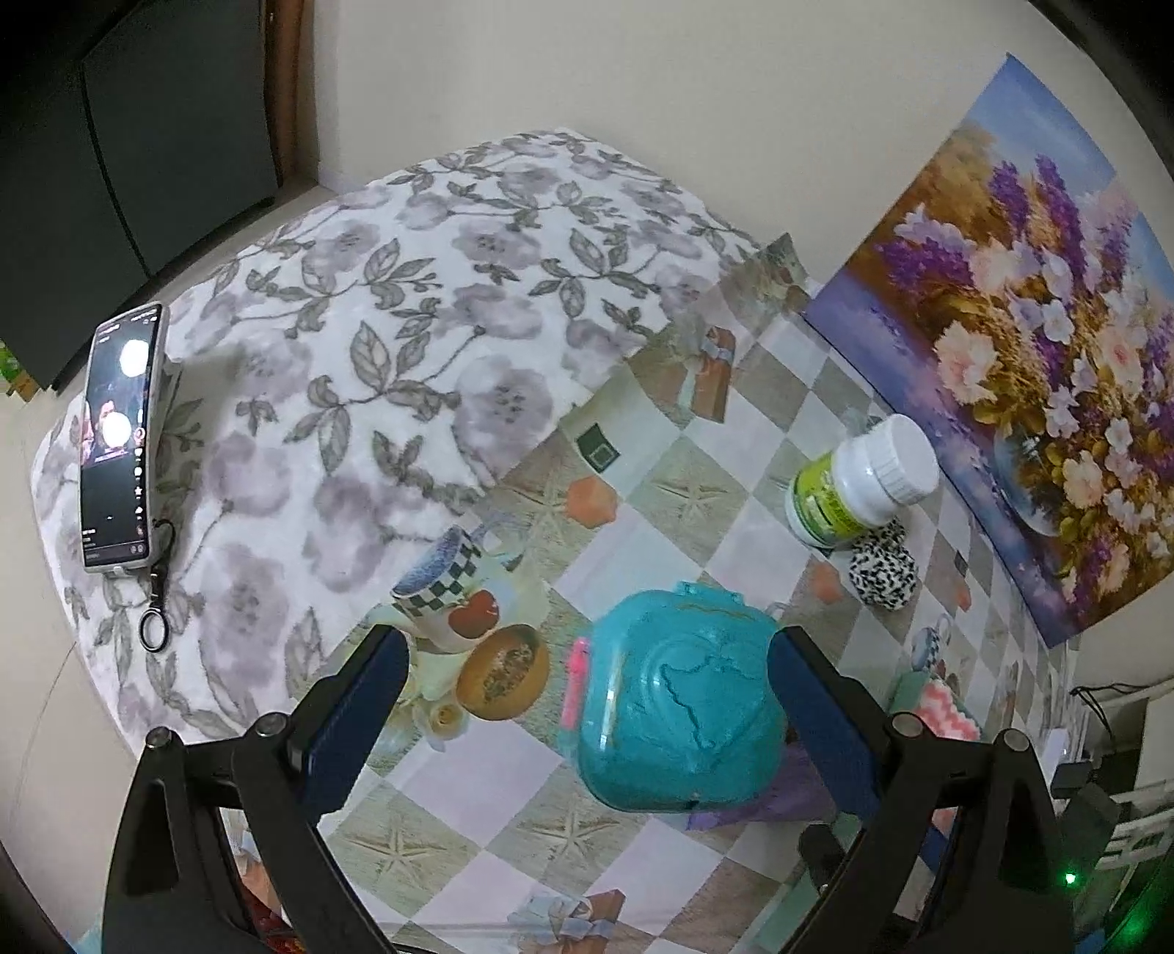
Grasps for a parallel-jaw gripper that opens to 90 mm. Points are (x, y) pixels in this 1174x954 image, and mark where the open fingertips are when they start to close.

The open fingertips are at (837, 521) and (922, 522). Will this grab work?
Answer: No

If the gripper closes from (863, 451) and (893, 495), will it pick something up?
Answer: No

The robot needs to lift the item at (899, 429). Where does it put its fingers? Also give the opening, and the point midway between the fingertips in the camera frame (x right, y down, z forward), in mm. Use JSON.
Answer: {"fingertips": [[851, 421], [903, 529]], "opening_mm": 73, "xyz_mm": [176, -18, 229]}

